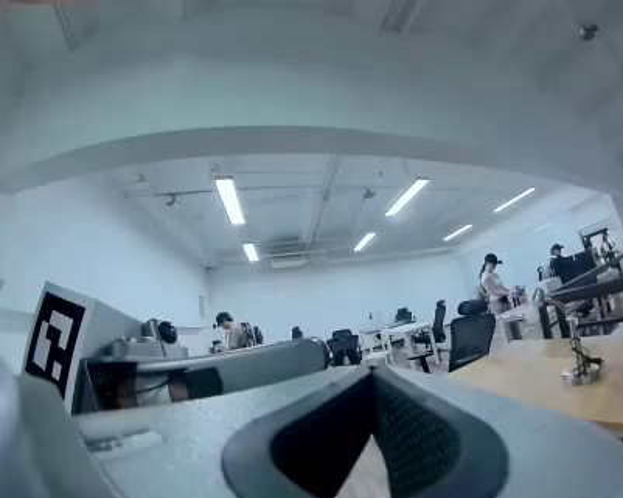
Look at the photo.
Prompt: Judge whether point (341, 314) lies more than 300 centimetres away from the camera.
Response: yes

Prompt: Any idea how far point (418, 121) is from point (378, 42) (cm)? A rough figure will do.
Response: 89

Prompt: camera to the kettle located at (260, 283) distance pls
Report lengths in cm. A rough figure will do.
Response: not found

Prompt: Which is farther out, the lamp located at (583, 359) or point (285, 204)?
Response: point (285, 204)

